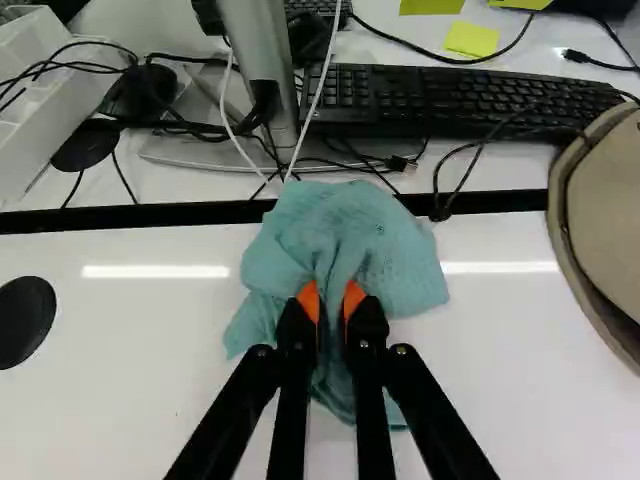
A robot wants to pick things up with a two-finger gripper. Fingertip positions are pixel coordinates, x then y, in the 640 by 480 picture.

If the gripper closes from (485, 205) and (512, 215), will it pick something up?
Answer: No

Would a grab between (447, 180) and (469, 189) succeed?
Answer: Yes

